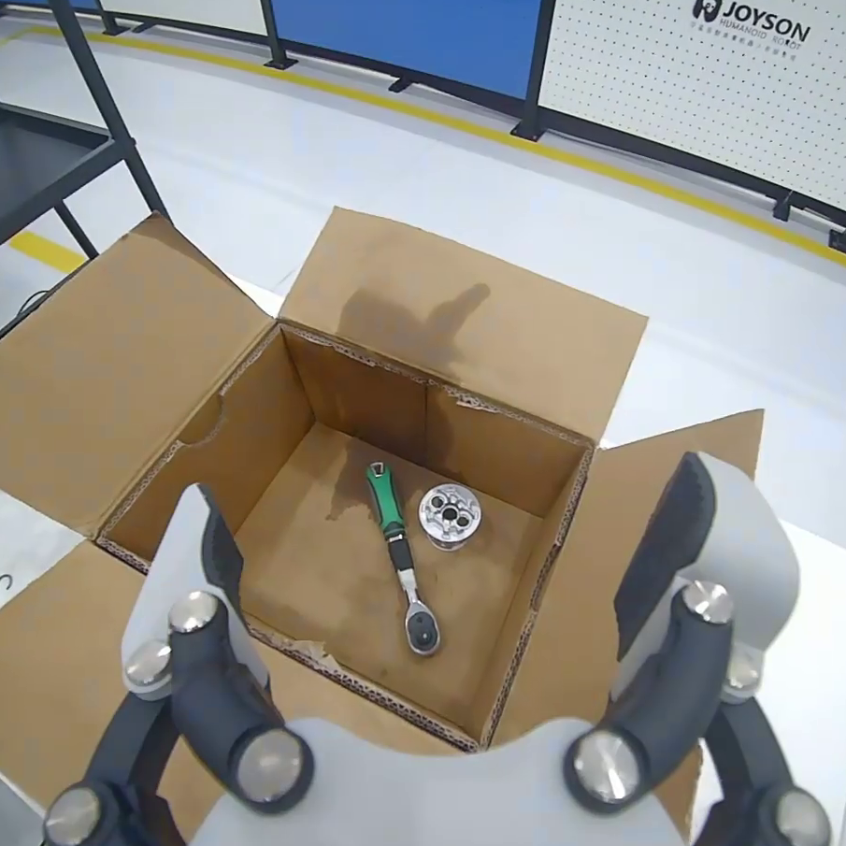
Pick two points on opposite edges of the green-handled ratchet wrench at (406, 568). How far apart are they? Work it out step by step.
Actual size ≈ 19.2 cm
Edges: (379, 461), (428, 654)
Size in the image = √((428 − 379)² + (654 − 461)²) = 199 px
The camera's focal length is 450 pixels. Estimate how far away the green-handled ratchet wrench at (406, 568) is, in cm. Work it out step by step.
Distance = focal length × actual size ÷ size in the image = 450 × 19.2 ÷ 199 = 43.4 cm
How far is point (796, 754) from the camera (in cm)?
38.5
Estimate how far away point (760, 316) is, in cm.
156.7
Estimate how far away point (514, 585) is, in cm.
44.6
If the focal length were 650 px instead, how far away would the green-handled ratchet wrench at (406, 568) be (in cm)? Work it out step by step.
Distance = focal length × actual size ÷ size in the image = 650 × 19.2 ÷ 199 = 62.7 cm
